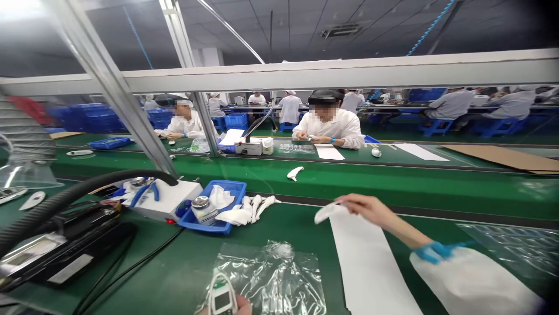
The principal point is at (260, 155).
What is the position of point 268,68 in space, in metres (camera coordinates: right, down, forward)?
(0.015, -0.229, 0.269)

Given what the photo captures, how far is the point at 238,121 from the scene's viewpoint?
337.8 centimetres

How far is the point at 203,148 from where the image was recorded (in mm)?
953

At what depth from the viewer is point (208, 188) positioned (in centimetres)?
50.2

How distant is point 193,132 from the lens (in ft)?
3.65

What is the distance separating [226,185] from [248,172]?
44.2 centimetres

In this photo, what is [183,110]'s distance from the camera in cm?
121.0

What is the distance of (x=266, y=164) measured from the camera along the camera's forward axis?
91.5 cm

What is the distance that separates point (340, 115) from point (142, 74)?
3.261 ft

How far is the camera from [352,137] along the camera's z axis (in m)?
0.88

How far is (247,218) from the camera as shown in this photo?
0.38 metres

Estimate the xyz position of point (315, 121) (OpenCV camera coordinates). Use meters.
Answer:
(0.403, -0.341, 1.015)

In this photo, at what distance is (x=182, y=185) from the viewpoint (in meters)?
0.43

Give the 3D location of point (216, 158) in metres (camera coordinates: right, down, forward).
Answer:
(-0.284, 0.022, 0.869)

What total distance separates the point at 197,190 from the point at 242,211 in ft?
0.56
